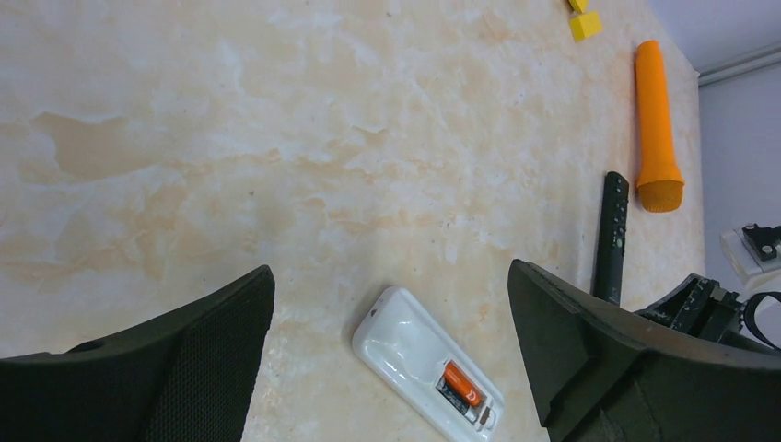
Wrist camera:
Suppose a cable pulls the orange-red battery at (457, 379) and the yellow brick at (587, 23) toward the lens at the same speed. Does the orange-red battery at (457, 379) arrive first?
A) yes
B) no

A)

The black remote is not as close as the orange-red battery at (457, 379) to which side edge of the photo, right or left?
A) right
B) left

B)

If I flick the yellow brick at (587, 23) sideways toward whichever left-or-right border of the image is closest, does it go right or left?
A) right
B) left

A)

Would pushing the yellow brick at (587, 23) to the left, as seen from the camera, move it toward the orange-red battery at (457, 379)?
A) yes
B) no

A)

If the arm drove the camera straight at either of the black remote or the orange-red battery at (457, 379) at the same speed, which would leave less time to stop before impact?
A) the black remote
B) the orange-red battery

B)

